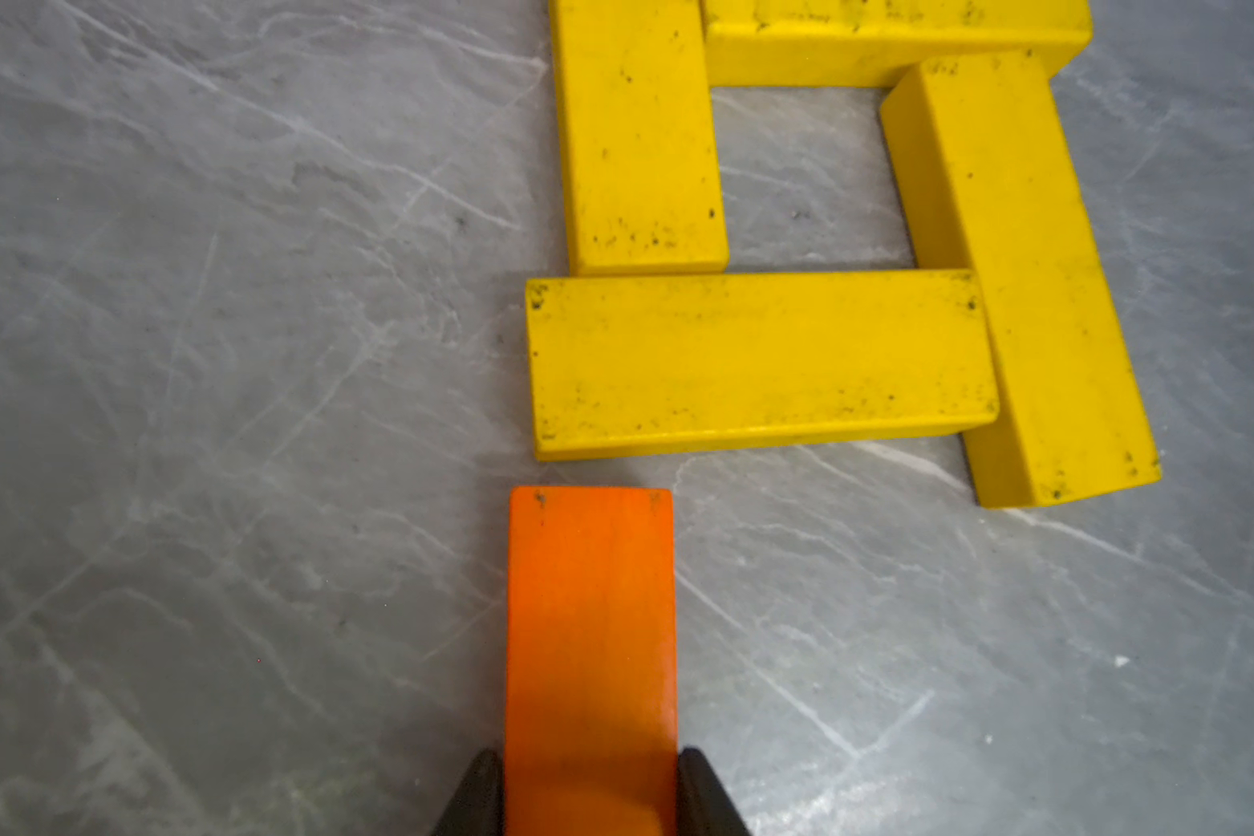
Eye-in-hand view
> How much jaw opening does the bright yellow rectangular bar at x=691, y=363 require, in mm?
approximately 31 mm
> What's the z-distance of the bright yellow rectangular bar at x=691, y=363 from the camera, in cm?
approximately 9.9 cm
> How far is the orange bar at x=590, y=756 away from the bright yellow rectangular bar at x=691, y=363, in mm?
approximately 66 mm
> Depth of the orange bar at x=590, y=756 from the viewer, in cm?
approximately 8.9 cm
